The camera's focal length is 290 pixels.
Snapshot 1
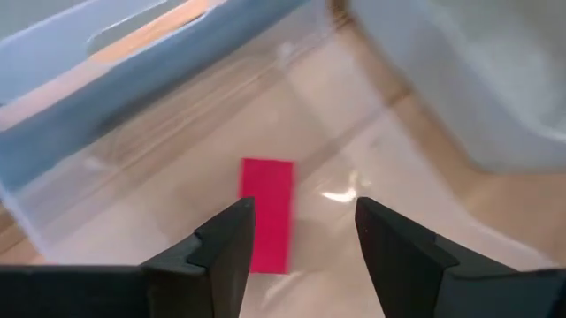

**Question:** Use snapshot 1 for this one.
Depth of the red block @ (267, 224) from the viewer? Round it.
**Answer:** ~15 centimeters

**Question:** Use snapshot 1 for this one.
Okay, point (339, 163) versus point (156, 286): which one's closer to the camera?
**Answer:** Point (156, 286)

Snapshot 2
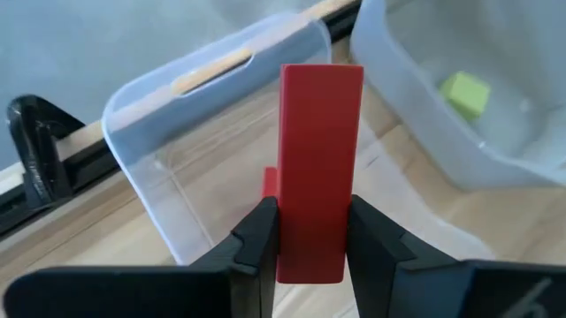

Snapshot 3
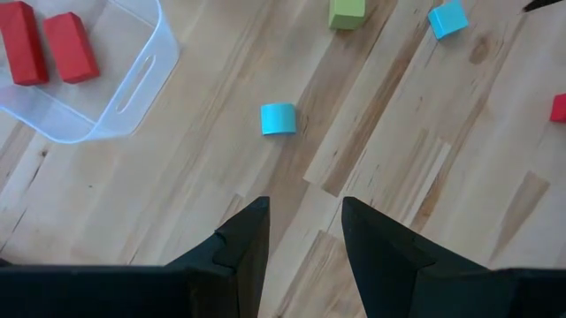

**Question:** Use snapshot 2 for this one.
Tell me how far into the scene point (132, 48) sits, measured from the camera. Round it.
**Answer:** ~93 centimeters

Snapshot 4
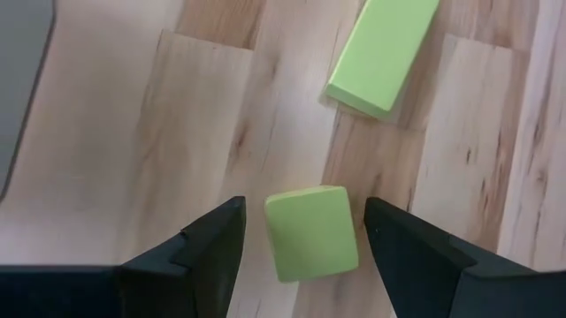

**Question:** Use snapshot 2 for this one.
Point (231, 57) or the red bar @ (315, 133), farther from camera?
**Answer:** Point (231, 57)

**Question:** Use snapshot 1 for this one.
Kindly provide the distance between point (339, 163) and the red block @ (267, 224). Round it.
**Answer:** ~6 centimeters

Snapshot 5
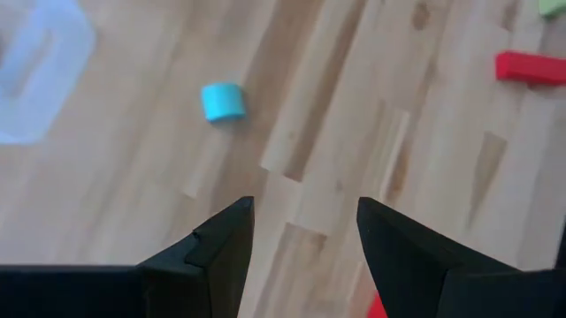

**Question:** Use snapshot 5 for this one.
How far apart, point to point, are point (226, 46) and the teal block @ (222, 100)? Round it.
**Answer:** ~6 centimeters

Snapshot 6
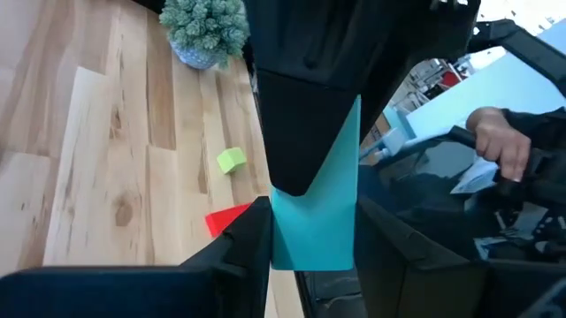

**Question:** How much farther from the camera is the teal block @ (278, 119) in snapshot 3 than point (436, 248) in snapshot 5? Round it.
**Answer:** 23 centimeters

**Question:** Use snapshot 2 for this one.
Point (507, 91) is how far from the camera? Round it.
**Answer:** ~28 centimeters

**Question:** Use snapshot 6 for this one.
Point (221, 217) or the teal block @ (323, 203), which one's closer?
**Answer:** The teal block @ (323, 203)

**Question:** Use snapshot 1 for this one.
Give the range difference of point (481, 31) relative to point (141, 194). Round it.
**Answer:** ~5 centimeters

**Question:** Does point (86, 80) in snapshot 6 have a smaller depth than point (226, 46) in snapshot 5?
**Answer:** No

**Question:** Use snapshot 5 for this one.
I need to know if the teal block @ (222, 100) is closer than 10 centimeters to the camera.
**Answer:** No

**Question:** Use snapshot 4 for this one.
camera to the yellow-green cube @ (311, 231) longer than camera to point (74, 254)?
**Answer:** No

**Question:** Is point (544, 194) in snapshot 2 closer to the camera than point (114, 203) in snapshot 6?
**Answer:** Yes

